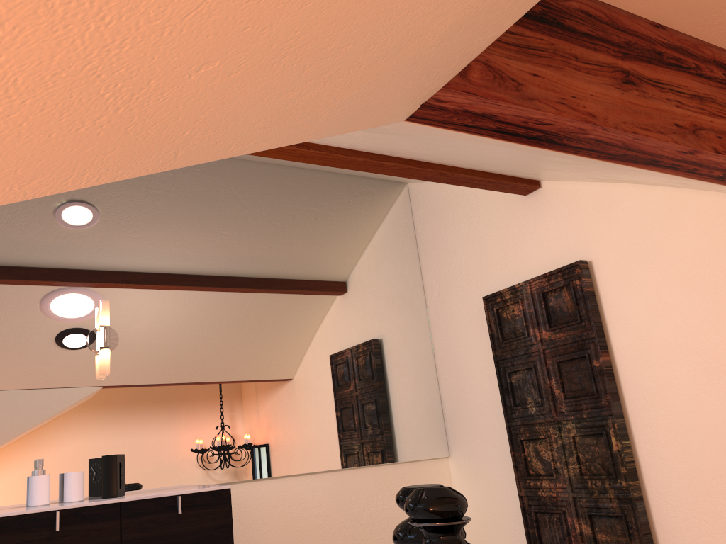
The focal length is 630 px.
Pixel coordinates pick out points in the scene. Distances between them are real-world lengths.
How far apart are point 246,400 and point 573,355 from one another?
4.98 ft

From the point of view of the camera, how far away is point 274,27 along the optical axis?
1.69 feet

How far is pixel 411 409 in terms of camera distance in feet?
11.3

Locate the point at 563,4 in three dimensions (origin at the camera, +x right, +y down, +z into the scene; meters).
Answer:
(0.46, -0.67, 1.43)

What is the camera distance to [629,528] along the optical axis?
8.03ft

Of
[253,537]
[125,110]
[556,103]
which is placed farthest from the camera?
[253,537]

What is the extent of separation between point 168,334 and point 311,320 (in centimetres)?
75

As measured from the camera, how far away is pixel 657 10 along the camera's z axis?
1.57m

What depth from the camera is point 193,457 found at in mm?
2826

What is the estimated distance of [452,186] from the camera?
355 centimetres

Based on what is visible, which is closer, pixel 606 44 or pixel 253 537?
pixel 606 44

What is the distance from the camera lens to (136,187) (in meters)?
3.07

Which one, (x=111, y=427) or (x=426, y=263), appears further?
(x=426, y=263)

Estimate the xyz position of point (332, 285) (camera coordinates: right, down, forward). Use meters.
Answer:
(-0.16, -0.06, 3.44)

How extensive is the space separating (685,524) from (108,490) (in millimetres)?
2171

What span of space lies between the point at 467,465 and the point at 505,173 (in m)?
1.56

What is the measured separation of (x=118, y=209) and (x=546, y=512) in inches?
95.4

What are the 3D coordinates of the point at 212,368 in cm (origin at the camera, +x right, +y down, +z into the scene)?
(-71, 34, 297)

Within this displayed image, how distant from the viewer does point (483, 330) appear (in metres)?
3.27

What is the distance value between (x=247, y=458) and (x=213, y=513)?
49 centimetres

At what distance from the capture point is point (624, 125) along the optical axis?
1.38 metres

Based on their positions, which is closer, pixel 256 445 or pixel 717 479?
pixel 717 479

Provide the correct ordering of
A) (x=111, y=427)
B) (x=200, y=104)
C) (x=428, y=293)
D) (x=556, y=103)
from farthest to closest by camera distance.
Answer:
1. (x=428, y=293)
2. (x=111, y=427)
3. (x=556, y=103)
4. (x=200, y=104)
